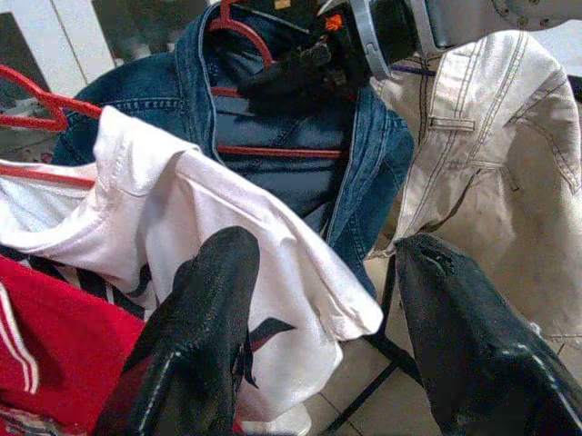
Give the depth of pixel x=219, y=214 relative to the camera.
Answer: 23.3 cm
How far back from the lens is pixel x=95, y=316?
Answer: 19.5 cm
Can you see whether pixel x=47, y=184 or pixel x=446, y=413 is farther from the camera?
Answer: pixel x=47, y=184
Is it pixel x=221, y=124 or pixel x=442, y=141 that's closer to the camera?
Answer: pixel x=221, y=124
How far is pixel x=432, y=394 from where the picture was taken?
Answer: 7.9 cm
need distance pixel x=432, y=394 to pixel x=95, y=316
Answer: 17.9 cm
